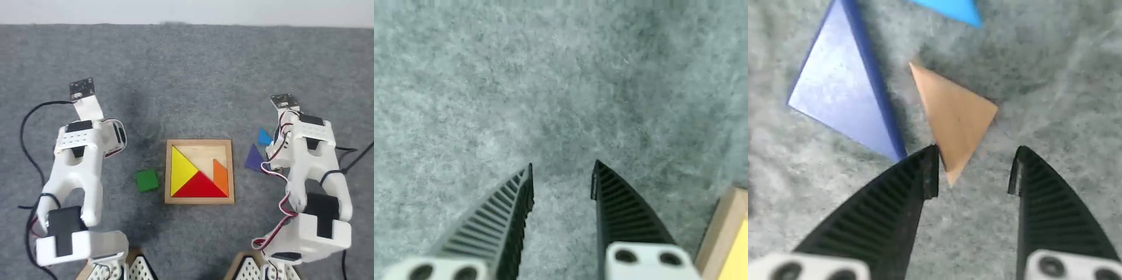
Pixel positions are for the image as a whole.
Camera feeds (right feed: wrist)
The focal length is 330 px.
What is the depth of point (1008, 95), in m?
0.122
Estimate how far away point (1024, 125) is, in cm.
12.8
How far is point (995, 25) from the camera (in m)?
0.111
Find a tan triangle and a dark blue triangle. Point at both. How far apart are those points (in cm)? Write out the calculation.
Tan triangle: at (955, 115), depth ≈ 11.9 cm
Dark blue triangle: at (846, 82), depth ≈ 11.5 cm
Offset across the image ≈ 3.9 cm
Depth offset = 11.9 − 11.5 = 0.4 cm
Distance = √(offset across the image² + depth offset²) = √(3.9² + 0.4²) = 3.9 cm
